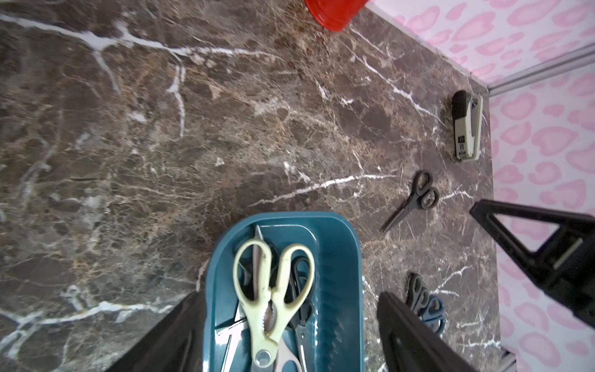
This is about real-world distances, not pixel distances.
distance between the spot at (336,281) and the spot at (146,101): 0.277 meters
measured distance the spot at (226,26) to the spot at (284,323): 0.317 meters
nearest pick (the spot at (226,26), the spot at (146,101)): the spot at (146,101)
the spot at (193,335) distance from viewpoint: 0.083 meters
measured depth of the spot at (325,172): 0.301 meters
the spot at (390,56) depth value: 0.390 meters
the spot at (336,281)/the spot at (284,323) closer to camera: the spot at (284,323)
